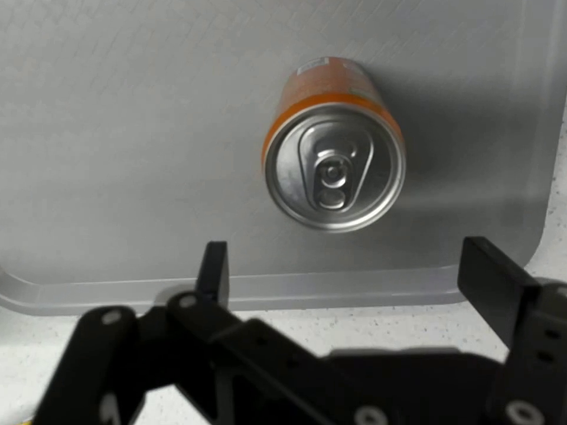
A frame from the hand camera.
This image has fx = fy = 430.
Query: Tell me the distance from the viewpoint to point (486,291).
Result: 14.5 cm
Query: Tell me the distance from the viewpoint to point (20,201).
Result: 30.5 cm
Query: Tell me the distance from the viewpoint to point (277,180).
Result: 17.0 cm
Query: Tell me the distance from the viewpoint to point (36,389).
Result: 40.5 cm
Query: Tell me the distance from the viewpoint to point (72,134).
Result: 27.7 cm
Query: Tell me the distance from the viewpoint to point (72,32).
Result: 24.8 cm
